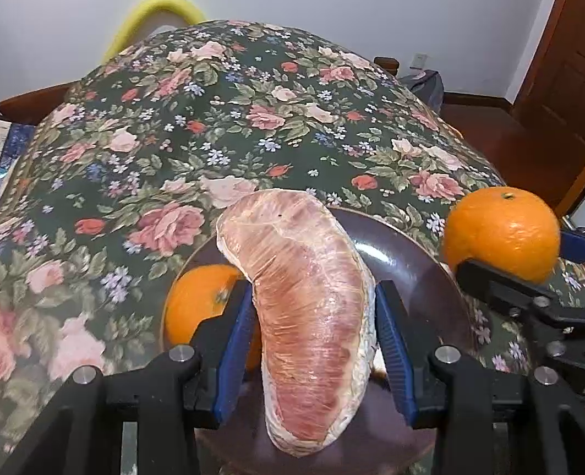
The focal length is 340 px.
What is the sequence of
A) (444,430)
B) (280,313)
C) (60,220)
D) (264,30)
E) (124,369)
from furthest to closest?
(264,30), (60,220), (124,369), (280,313), (444,430)

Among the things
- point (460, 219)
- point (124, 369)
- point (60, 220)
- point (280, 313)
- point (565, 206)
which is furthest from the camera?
point (565, 206)

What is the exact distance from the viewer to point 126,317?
0.197 m

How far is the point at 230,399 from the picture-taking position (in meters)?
0.079

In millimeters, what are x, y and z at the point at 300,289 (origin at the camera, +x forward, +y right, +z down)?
(111, 3, 17)

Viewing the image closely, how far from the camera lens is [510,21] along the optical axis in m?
1.374

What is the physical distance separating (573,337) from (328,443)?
0.098 m

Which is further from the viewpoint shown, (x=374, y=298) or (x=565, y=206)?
(x=565, y=206)

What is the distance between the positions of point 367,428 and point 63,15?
1522mm

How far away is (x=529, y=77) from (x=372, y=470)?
2334 mm

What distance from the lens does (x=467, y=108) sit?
1.819 metres

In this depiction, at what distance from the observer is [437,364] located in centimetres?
7.3

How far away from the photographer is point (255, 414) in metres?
0.174

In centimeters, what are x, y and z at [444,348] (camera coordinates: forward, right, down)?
(7.7, 3.8, 2.9)

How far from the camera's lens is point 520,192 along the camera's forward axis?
0.148m

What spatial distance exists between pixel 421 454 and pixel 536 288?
110 millimetres

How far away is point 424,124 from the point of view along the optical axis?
465 mm

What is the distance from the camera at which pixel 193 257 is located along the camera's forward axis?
0.220 meters

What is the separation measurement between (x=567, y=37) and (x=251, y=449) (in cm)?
227.4

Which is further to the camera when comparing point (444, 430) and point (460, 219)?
point (460, 219)

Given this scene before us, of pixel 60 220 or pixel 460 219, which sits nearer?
pixel 460 219

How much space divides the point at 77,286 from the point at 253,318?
6.27 inches

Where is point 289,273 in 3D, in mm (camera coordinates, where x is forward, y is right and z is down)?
(114, -1, 12)
